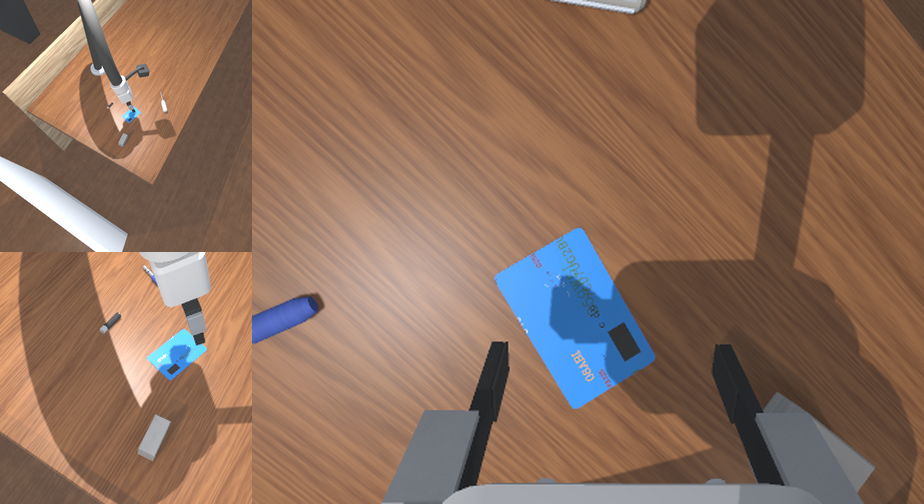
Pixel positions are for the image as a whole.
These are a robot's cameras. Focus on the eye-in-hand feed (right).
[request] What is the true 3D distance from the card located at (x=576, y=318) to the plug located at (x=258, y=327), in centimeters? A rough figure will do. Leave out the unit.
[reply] 15
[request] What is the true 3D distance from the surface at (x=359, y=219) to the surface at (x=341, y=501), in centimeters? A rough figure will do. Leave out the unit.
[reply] 15
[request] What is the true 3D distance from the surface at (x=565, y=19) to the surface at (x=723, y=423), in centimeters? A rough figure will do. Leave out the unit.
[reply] 24
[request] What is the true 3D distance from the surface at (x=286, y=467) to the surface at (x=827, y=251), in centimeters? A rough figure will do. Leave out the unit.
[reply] 31
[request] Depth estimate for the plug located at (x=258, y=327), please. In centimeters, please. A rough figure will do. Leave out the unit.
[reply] 23
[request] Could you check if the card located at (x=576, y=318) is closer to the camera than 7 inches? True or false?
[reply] False
